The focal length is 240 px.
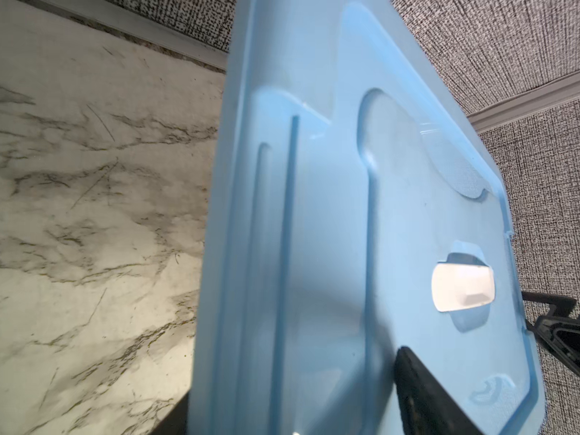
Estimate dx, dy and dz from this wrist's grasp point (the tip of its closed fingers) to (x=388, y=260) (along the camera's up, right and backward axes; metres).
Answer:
(0.036, 0.033, -0.007)

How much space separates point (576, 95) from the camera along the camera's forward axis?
420 millimetres

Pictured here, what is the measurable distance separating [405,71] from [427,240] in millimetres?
84

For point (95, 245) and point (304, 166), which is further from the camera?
point (95, 245)

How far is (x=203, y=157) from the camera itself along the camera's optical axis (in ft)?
0.797

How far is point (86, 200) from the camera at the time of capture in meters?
0.184

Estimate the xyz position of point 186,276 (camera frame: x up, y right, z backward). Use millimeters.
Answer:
(-47, -85, -213)

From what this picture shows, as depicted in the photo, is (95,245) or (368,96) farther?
(95,245)

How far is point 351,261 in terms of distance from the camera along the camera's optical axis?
0.088 meters

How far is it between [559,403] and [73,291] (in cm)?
83.5

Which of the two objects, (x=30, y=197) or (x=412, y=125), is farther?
(x=30, y=197)

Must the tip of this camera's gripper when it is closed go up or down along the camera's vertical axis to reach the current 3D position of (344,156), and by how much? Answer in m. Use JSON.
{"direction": "up", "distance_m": 0.075}

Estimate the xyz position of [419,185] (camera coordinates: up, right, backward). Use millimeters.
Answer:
(16, 72, -128)

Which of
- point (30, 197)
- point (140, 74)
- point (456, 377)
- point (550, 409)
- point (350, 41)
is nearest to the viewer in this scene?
point (350, 41)

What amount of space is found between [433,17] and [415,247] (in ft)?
1.064

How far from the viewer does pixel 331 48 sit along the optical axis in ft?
0.291

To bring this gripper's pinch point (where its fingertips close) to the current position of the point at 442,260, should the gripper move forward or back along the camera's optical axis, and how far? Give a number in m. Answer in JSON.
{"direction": "forward", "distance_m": 0.040}

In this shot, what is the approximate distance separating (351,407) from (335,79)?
0.359 feet

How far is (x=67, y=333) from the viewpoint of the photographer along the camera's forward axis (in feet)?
0.549

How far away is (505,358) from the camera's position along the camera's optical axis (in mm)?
176

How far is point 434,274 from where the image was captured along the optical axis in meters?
0.125

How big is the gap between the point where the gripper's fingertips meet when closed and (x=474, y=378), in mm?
122

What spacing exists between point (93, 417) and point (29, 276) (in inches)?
3.64

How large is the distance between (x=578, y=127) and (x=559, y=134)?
0.027m

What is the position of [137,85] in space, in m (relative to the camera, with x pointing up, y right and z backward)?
(0.103, -0.125, -0.219)

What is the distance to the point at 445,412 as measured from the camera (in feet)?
0.190

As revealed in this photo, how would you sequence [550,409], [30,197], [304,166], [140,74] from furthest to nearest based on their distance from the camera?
1. [550,409]
2. [140,74]
3. [30,197]
4. [304,166]
